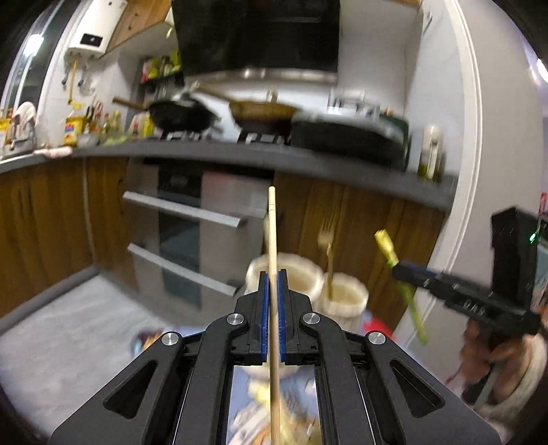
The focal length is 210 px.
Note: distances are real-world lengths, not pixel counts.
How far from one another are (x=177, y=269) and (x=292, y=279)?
512 millimetres

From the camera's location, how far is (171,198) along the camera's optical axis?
0.60 m

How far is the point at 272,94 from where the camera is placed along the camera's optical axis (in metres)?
0.70

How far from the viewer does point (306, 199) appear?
485mm

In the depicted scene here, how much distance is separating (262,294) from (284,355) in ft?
0.12

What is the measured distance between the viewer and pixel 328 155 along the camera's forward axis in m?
0.42

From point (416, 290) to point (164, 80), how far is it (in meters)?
1.68

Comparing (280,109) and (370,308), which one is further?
(280,109)

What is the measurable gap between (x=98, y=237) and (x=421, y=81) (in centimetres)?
169.1

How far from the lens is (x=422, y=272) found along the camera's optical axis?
0.16 metres

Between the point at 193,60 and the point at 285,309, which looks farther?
the point at 193,60

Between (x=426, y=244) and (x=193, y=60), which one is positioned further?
(x=193, y=60)

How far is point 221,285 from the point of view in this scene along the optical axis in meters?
0.60

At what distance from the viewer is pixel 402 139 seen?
0.39m

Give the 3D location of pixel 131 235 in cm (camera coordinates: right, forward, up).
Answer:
(-58.4, 72.2, -3.9)

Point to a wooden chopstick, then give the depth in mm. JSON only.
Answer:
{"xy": [272, 232], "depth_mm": 147}

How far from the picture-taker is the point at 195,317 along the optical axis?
0.73 meters

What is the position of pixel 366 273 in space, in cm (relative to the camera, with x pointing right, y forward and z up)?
(23.3, 48.7, -12.0)
